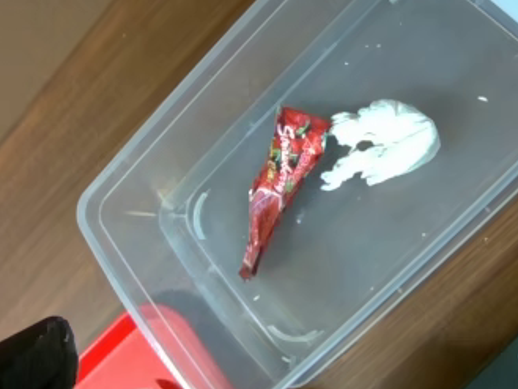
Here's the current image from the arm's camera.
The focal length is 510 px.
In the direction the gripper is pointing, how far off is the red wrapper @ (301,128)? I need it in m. 0.288 m.
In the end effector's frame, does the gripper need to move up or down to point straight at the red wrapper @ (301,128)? Down.
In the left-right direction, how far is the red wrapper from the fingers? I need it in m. Left: 0.016 m.
